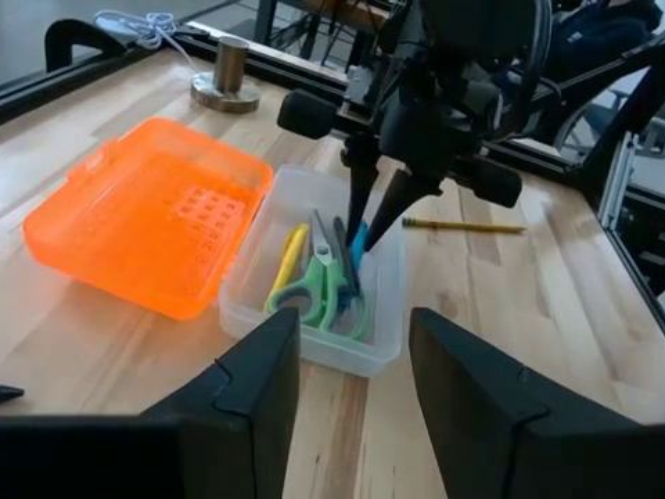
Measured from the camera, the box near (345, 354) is 303 mm away.
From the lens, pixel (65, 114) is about 486 mm away.
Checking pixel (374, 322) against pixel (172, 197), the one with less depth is pixel (374, 322).
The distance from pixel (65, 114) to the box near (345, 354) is 418 mm.
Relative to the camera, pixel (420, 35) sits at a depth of 299 mm.
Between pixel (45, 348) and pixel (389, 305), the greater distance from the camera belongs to pixel (389, 305).
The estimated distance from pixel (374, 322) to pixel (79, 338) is 210 mm.
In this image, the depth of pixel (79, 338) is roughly 284 mm.
